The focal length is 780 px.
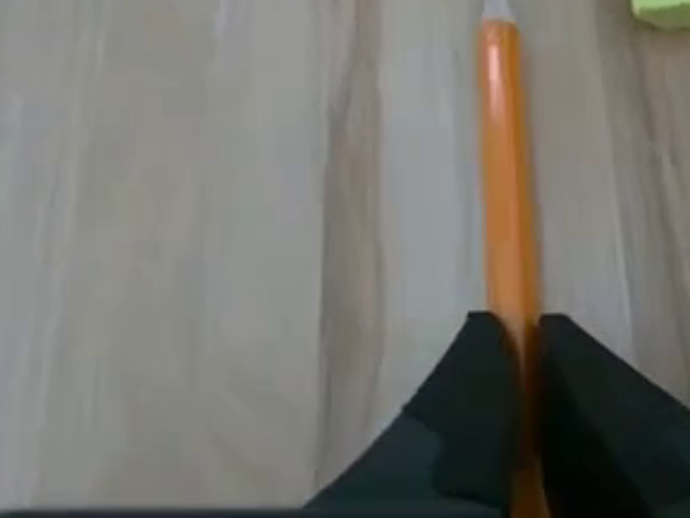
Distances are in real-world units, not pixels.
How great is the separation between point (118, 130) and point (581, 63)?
8.1 cm

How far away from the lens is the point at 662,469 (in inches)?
2.43

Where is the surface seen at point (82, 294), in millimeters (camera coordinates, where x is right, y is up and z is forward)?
(-42, -6, 135)

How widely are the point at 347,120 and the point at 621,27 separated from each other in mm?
47

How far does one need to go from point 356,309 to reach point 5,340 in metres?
0.06

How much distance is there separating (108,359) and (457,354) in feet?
0.21

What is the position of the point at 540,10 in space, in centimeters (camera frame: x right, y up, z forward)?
(3.2, 4.1, 12.1)

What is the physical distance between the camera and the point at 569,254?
109 millimetres

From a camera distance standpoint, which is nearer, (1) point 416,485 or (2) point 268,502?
(1) point 416,485

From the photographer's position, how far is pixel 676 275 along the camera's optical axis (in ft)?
0.34

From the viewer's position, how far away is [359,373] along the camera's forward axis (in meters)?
0.12

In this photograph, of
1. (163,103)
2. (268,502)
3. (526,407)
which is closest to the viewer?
(526,407)

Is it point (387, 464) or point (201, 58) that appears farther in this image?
point (201, 58)

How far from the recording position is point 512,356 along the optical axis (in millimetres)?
93

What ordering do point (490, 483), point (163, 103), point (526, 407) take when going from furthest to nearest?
point (163, 103), point (526, 407), point (490, 483)

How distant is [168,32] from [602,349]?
9.9cm

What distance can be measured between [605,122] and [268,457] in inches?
2.78

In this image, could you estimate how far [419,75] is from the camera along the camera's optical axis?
0.13 meters

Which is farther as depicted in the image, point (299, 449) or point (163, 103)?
point (163, 103)

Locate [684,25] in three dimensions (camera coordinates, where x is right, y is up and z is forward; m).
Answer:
(0.052, 0.036, 0.111)

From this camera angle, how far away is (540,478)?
9.5 cm

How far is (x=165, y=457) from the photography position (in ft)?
0.40

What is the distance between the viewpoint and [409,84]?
0.13m
